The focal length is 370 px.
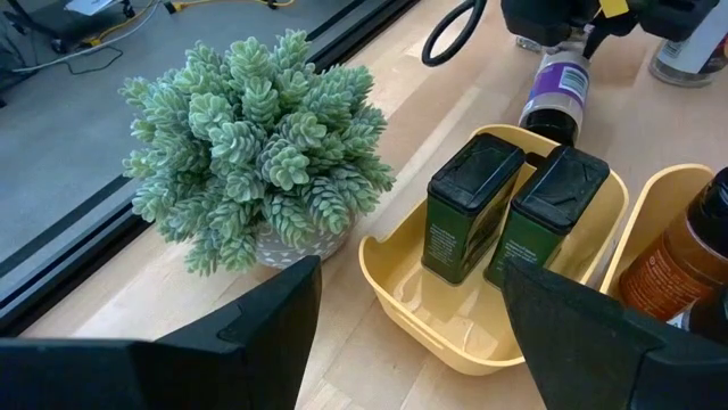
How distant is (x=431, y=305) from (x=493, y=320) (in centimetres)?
3.9

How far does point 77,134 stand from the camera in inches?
70.42

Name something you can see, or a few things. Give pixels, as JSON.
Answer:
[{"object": "small yellow tray", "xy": [397, 289]}]

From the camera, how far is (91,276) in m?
0.284

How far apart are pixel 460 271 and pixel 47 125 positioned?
2385 millimetres

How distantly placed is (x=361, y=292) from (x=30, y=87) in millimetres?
2762

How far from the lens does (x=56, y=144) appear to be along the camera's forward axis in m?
1.758

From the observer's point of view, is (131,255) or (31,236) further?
(31,236)

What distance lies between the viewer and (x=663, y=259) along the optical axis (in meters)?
0.184

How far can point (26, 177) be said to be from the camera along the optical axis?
1.632 metres

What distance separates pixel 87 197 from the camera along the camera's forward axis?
1.527m

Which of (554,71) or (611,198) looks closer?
(611,198)

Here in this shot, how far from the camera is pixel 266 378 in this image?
0.224ft

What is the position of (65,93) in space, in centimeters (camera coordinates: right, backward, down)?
(-167.2, -201.8, -63.5)

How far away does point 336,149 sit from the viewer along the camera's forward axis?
19.1 centimetres

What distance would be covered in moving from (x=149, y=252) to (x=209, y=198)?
5.70 inches

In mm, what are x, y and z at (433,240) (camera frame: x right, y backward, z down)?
(40, -223, 19)

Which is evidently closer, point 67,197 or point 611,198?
point 611,198
